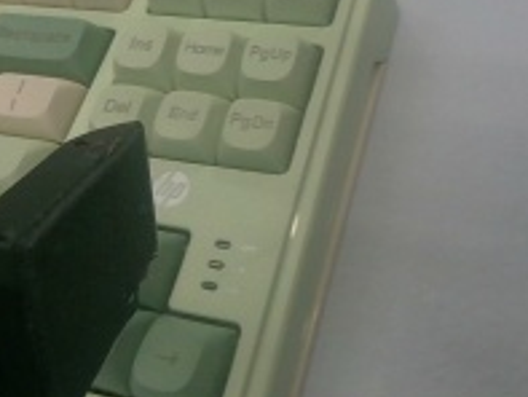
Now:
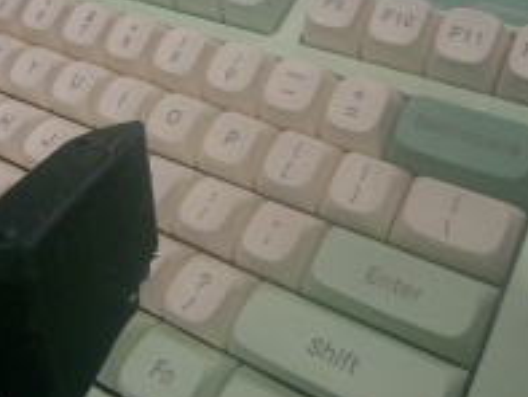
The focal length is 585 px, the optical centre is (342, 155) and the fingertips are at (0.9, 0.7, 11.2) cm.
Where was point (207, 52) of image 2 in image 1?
out of view
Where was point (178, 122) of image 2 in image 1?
out of view
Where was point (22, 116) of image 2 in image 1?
out of view
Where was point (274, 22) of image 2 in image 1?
out of view
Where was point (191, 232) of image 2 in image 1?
out of view
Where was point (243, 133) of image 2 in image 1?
out of view
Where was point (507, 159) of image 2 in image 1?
[60, 46]
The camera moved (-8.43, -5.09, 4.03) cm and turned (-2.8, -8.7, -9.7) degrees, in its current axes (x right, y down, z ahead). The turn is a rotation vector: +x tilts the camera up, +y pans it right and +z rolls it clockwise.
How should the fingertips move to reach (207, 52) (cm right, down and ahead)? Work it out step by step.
In image 1: out of view, so can't triangulate
Depth ≈ 16.6 cm
Right of the camera = (x - centre x) · depth / focal length = (207 - 342) · 16.6 / 585 = -3.8 cm
Down from the camera = (y - centre y) · depth / focal length = (52 - 155) · 16.6 / 585 = -2.9 cm
Offset = (right, down, depth) - fingertips = (-3.8, -2.9, 16.6) - (0.9, 0.7, 11.2) = (-4.7, -3.6, 5.4) cm
If I closed now, would that point be between the fingertips? no
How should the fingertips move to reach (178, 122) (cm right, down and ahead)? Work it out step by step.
In image 1: out of view, so can't triangulate
Depth ≈ 15.8 cm
Right of the camera = (x - centre x) · depth / focal length = (178 - 342) · 15.8 / 585 = -4.4 cm
Down from the camera = (y - centre y) · depth / focal length = (122 - 155) · 15.8 / 585 = -0.9 cm
Offset = (right, down, depth) - fingertips = (-4.4, -0.9, 15.8) - (0.9, 0.7, 11.2) = (-5.3, -1.6, 4.6) cm
If I closed now, would that point be between the fingertips? no
